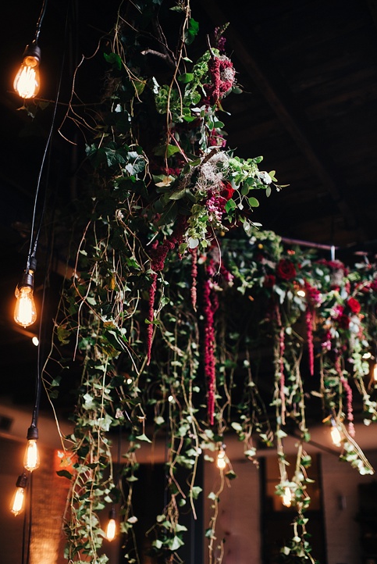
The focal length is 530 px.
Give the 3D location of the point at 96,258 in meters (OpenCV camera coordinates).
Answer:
(-0.30, -0.08, 1.73)

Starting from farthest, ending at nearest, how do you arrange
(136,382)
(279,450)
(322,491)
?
(322,491) → (279,450) → (136,382)

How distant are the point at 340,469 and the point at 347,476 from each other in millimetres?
113

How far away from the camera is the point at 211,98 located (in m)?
1.75

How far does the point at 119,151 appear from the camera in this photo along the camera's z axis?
154 centimetres

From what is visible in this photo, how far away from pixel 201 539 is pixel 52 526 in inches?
35.2

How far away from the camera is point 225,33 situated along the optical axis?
2108mm

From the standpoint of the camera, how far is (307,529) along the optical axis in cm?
688

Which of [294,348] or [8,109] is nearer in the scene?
[8,109]

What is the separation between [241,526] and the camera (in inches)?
283

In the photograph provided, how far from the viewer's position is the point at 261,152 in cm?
310

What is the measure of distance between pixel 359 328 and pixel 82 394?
1.64 metres

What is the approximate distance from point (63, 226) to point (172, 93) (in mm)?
1196

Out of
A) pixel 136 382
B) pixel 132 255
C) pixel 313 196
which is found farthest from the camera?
pixel 313 196

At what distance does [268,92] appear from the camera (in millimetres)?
2453

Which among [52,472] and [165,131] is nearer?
[165,131]

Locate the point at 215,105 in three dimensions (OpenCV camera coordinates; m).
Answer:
(0.09, -0.57, 1.71)

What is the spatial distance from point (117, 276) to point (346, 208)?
6.97 feet

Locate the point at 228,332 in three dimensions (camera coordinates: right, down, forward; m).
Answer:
(0.25, 0.32, 3.31)

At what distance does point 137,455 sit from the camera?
4717mm

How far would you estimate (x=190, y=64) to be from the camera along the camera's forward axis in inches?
91.6

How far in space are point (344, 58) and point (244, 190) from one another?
1234 mm

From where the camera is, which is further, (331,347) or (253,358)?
(253,358)
